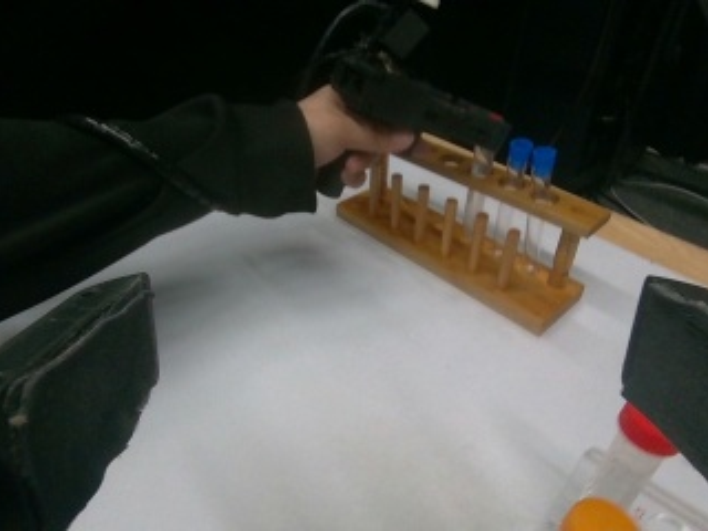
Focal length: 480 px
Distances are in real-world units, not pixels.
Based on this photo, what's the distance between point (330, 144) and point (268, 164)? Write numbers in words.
Five centimetres.
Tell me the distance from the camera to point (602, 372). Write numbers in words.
Thirty-five centimetres.
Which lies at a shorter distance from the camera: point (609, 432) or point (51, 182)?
Point (51, 182).
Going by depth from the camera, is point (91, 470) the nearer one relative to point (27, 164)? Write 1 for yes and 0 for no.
1
